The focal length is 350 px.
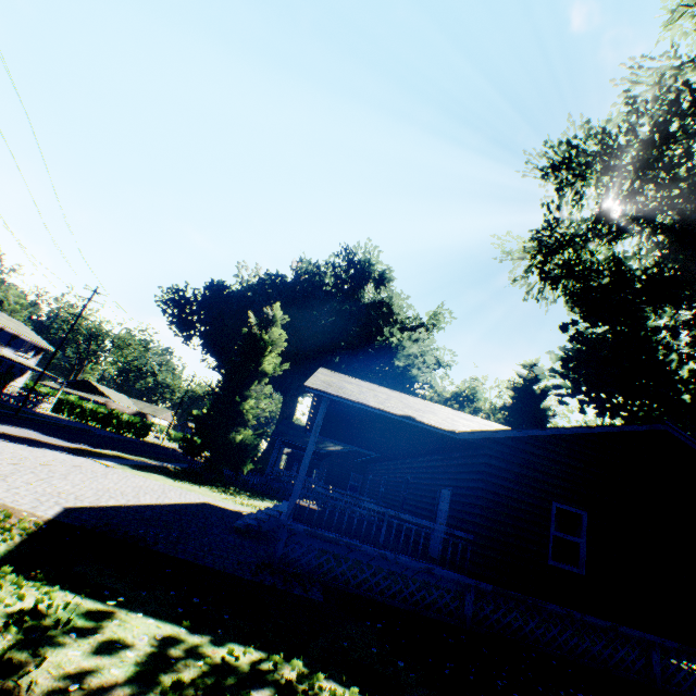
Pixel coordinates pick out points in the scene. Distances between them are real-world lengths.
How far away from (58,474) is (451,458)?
13256mm

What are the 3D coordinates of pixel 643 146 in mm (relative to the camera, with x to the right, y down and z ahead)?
(14331, -9791, 16891)

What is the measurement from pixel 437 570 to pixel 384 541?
3467 millimetres

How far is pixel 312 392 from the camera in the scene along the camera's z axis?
31.5 ft

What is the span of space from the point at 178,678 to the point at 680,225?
24.5 meters

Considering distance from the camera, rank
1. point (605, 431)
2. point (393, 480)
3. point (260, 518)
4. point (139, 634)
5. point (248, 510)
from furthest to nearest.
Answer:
1. point (393, 480)
2. point (248, 510)
3. point (260, 518)
4. point (605, 431)
5. point (139, 634)

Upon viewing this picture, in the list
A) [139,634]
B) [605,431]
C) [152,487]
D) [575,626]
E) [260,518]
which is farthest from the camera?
[152,487]

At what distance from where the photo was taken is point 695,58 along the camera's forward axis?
13.3 metres

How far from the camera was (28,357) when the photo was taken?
46.8 meters

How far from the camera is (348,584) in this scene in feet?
30.4

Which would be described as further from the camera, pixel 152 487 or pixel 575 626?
pixel 152 487

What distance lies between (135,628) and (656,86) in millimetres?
28273

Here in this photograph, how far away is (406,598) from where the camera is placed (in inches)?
380

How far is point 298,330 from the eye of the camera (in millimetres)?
45094

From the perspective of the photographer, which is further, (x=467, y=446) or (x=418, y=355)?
(x=418, y=355)

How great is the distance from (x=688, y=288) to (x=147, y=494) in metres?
23.5

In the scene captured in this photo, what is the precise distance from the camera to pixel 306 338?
45375mm

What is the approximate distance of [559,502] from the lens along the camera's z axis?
988 centimetres

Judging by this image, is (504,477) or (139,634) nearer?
(139,634)

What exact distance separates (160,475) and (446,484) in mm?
15497

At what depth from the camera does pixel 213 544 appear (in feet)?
29.6

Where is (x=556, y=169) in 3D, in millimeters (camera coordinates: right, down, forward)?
(12577, -10803, 21016)

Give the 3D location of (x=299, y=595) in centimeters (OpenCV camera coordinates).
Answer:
(-101, 518, 729)
